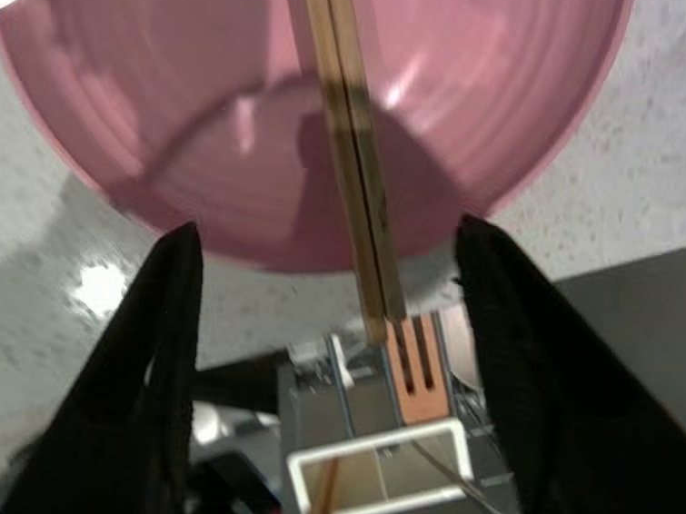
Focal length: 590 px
Operator: What's the distance to the pink plate @ (235, 33) from the camera position? Give it in mm.
Robot: Approx. 215 mm
Operator: Tell me the distance between the camera and the point at (70, 74). Give it in mm.
Robot: Approx. 201 mm
Operator: how far the point at (532, 123) from the point at (151, 182)
Give it in mm.
Robot: Approx. 134 mm
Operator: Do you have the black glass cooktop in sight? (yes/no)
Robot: No
